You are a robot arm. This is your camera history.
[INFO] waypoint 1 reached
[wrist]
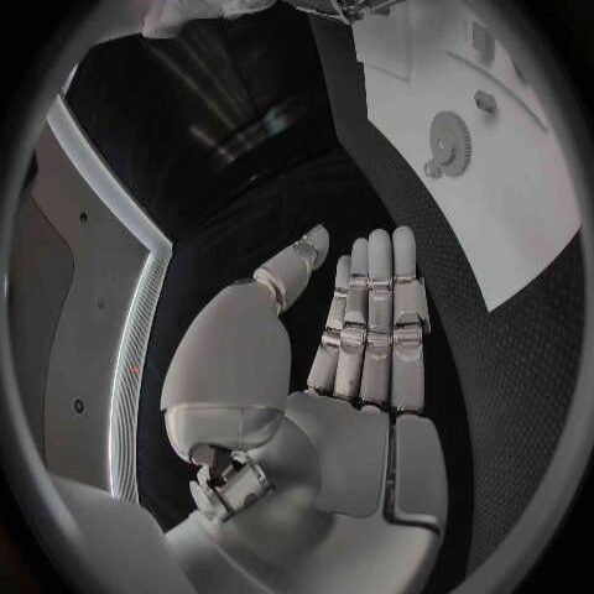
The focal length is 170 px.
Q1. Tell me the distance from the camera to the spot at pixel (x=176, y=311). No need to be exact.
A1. roughly 123 cm

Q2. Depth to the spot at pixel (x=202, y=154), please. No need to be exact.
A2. roughly 95 cm

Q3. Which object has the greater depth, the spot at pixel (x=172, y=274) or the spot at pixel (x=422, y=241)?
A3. the spot at pixel (x=172, y=274)

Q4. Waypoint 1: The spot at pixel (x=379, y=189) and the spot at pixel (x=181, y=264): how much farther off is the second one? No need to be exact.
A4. roughly 101 cm

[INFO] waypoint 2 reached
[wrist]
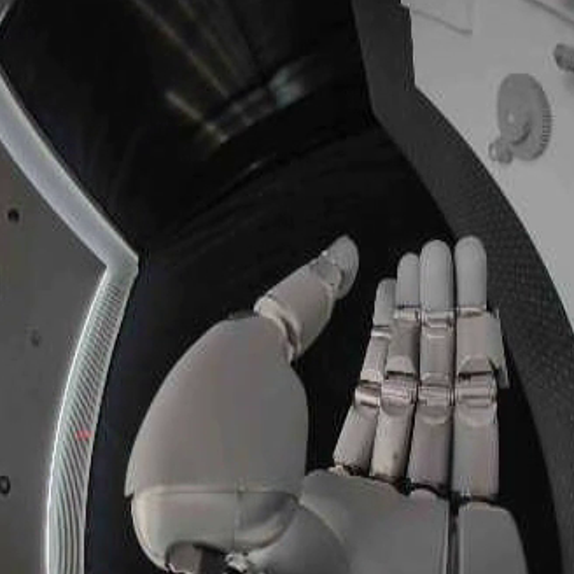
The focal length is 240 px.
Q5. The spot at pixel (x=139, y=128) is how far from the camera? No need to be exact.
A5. roughly 109 cm

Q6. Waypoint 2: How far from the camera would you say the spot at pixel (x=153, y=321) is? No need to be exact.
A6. roughly 139 cm

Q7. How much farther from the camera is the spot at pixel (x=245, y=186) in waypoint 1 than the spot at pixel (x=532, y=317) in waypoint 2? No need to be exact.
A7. 113 cm

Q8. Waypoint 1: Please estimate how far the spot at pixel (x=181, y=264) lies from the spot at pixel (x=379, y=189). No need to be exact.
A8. roughly 170 cm

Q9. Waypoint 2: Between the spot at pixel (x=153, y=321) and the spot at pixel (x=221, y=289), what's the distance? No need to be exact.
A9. roughly 57 cm

